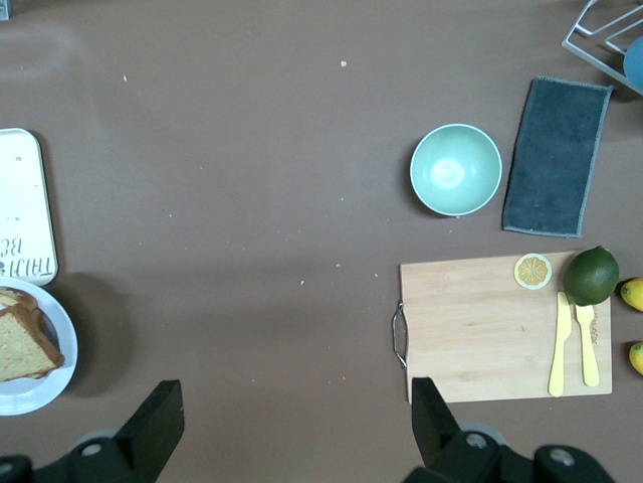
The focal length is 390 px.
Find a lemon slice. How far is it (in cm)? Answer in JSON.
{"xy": [532, 271], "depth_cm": 61.2}
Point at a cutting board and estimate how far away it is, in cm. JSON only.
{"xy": [480, 331], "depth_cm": 62.7}
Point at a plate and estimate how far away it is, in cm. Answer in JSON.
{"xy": [23, 394], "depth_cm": 64.2}
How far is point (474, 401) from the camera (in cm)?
64.3
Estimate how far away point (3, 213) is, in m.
0.66
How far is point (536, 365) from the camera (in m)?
0.63
